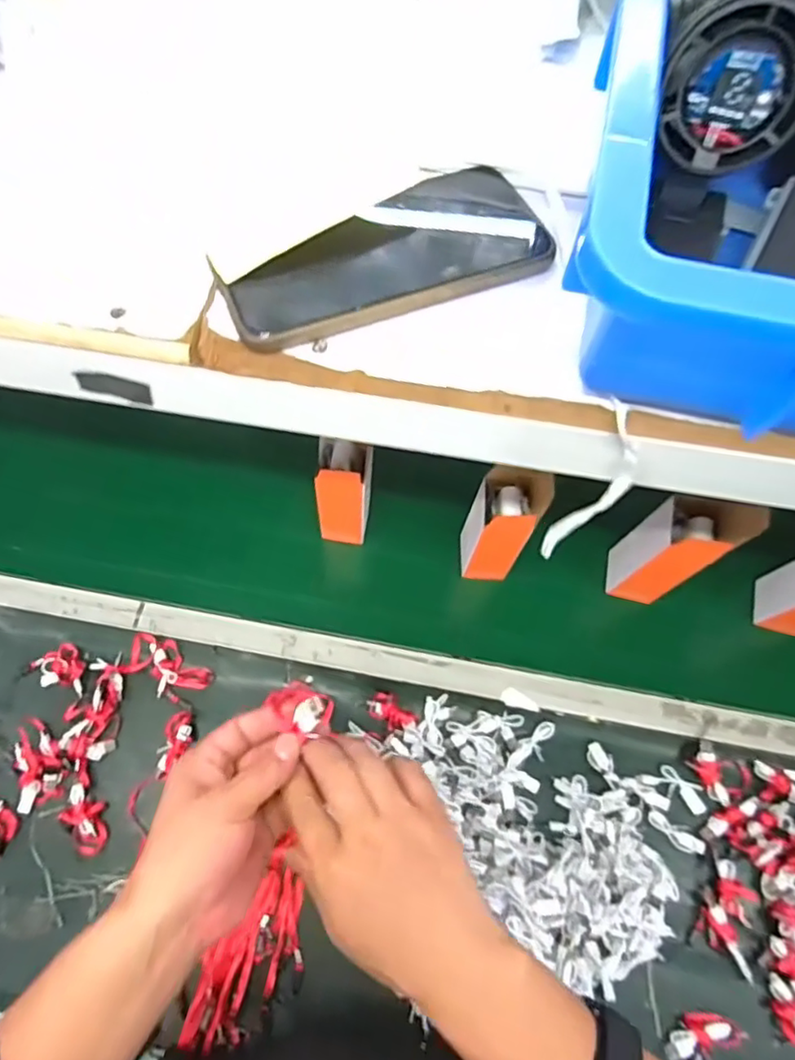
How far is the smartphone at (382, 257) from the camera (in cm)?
29.8
